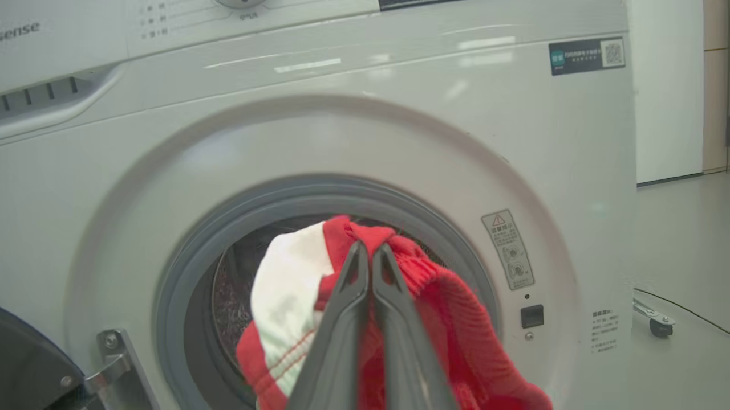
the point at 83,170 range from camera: 226 millimetres
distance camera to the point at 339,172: 239 millimetres
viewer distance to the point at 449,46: 201 millimetres
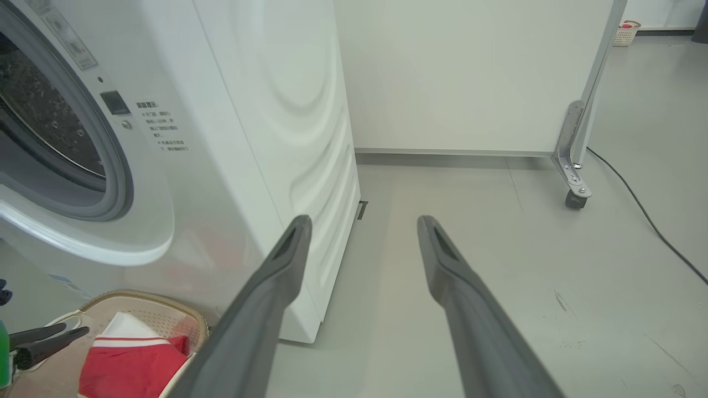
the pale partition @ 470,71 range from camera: 739 millimetres
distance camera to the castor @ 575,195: 715 millimetres
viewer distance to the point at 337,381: 502 millimetres
